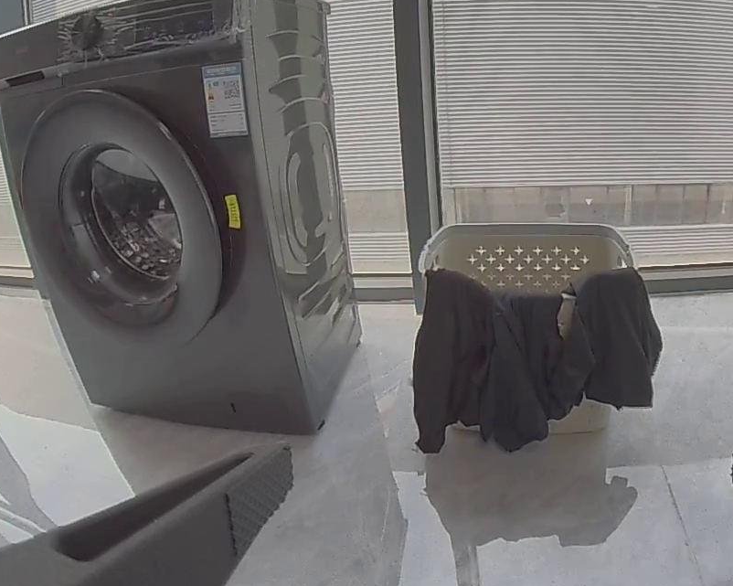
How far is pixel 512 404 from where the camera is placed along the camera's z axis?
75.4 cm

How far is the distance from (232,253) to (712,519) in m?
0.89

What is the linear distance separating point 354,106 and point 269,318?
70.6 centimetres

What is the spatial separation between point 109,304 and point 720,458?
3.873ft

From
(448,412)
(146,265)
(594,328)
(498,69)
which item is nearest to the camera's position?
(594,328)

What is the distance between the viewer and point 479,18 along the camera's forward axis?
108.0cm

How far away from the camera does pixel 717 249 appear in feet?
3.90

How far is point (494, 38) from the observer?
1.09m

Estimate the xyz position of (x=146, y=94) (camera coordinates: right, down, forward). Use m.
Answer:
(-0.363, -0.296, 0.710)

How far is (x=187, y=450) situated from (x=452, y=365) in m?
0.59

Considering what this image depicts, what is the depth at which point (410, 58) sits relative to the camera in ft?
3.40

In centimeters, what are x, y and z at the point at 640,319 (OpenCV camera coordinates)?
(42.0, 5.4, 66.2)

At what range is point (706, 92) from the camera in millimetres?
992

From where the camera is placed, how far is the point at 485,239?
95.4cm

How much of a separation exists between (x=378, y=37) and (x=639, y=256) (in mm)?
999

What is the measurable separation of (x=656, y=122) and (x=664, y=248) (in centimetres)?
39.3

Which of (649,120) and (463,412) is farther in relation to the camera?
(649,120)

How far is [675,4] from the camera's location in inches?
35.81

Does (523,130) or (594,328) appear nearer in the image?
(594,328)

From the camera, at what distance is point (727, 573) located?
1.682 ft

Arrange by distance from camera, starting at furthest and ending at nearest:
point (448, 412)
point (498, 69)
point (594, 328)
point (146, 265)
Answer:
1. point (498, 69)
2. point (146, 265)
3. point (448, 412)
4. point (594, 328)

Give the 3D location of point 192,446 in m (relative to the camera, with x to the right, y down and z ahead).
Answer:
(-0.364, 0.317, 0.990)

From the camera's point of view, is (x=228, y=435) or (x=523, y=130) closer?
(x=228, y=435)
